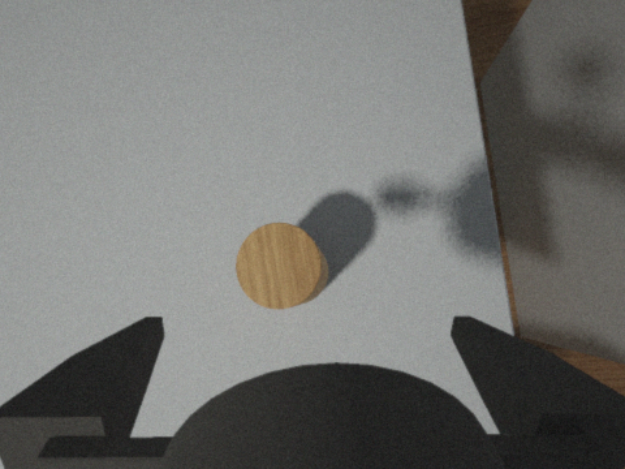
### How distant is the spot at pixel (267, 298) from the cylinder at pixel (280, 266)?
22 millimeters

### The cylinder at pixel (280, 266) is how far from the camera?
242 millimeters

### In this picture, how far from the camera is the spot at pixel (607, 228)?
736 millimeters

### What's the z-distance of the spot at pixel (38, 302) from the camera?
345 millimeters

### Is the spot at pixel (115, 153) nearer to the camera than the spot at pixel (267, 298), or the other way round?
the spot at pixel (267, 298)

